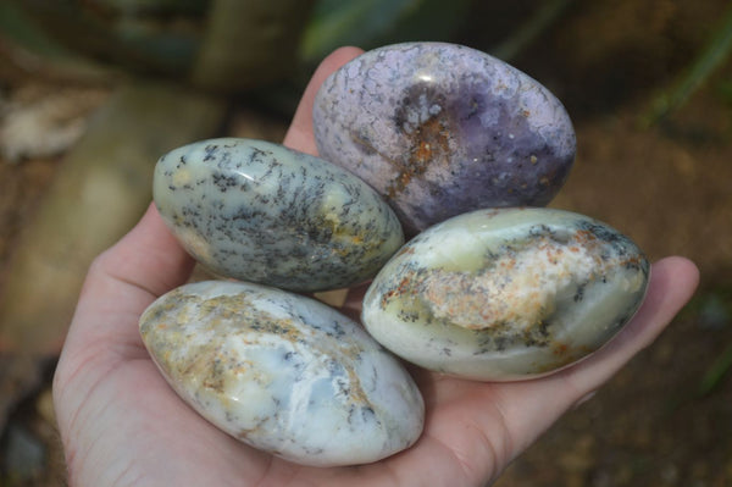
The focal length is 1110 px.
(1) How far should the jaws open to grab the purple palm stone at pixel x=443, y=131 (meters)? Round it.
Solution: around 0.05 metres
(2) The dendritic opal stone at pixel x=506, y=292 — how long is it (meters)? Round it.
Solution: around 0.07 metres
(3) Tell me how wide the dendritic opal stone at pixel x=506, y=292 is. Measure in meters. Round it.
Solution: around 0.04 metres
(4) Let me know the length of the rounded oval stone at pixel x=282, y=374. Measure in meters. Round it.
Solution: around 0.07 metres
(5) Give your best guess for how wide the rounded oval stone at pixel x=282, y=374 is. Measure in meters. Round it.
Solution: around 0.04 metres
